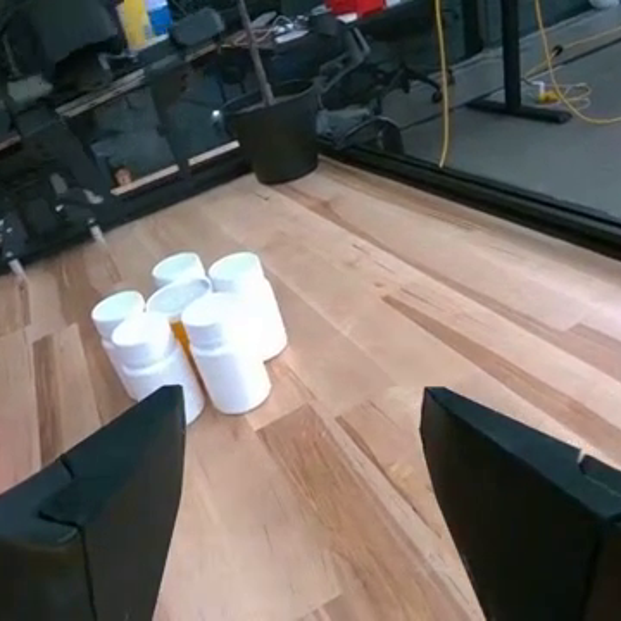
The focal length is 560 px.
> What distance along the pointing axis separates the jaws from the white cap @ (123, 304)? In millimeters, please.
257 mm
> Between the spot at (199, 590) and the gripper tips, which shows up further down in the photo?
the spot at (199, 590)
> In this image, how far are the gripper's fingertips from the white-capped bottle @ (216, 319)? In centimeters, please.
22.1 cm
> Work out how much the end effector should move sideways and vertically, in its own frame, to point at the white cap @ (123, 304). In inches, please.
4.0 in to the left, 2.8 in down
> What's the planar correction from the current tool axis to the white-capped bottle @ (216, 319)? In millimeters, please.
36 mm to the left, 63 mm down
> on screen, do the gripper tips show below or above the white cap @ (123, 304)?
below
